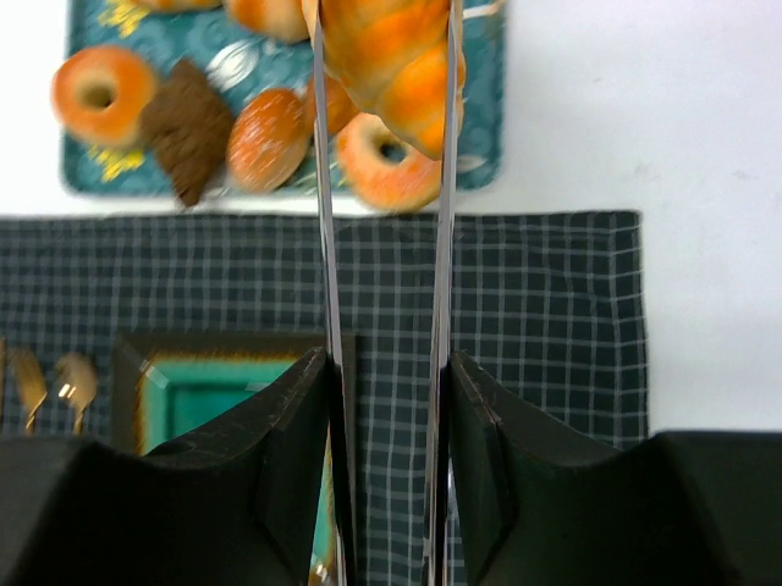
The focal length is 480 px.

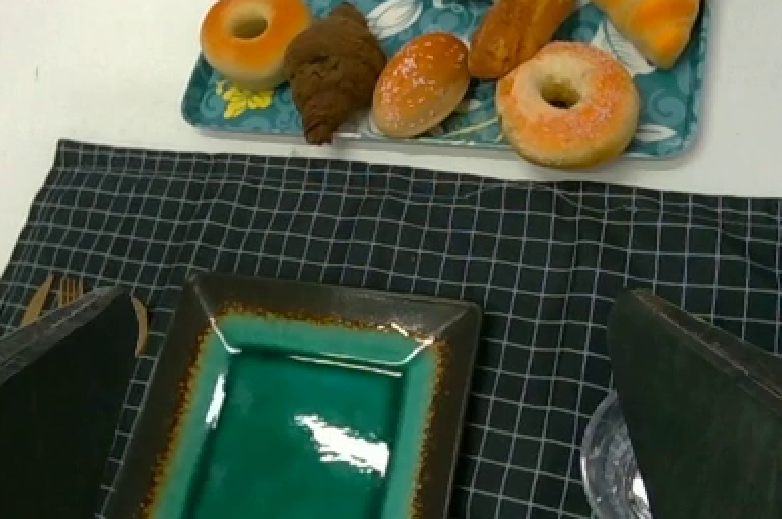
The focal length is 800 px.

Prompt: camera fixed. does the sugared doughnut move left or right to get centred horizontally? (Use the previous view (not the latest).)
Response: right

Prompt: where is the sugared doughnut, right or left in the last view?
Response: right

